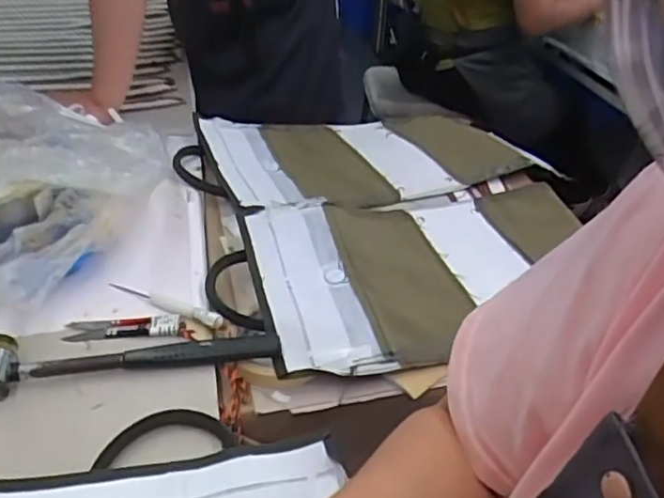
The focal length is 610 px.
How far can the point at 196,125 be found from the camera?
34.01 inches

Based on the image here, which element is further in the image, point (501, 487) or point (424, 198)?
point (424, 198)

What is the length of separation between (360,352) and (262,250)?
16.2 centimetres

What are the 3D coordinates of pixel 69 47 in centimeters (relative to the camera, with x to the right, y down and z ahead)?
(-47.3, -36.4, 110.8)

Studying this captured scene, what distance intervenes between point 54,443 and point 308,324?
0.730ft

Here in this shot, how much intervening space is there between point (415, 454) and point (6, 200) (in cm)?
45.6

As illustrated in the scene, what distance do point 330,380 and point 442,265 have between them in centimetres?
20.3

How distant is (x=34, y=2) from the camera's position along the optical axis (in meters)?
1.23

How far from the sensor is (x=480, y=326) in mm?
370

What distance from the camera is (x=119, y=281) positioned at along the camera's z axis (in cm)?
60.0

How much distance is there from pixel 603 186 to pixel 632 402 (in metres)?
1.98

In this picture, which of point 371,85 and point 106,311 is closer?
point 106,311

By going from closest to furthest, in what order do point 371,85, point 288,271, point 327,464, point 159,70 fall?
1. point 327,464
2. point 288,271
3. point 159,70
4. point 371,85

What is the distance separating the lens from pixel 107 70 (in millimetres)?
1021

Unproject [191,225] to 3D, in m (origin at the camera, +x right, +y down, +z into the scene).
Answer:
(-0.160, -0.026, 0.695)

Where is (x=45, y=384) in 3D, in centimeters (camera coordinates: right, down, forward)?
(-23.1, 11.0, 49.5)

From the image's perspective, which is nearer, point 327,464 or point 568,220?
point 327,464

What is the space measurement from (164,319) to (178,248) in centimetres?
11.2

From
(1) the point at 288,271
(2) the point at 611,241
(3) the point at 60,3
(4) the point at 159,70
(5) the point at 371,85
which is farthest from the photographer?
(5) the point at 371,85

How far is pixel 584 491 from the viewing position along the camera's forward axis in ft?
0.76

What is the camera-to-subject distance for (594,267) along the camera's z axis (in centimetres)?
26.4

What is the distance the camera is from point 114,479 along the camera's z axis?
416mm

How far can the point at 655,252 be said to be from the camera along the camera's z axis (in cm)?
23.4
